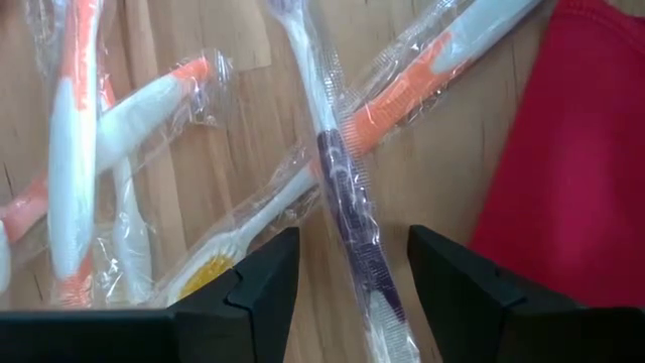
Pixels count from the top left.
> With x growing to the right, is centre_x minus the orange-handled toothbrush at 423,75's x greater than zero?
no
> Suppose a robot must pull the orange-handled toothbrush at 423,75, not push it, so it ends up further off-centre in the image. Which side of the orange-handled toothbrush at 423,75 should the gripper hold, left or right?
right
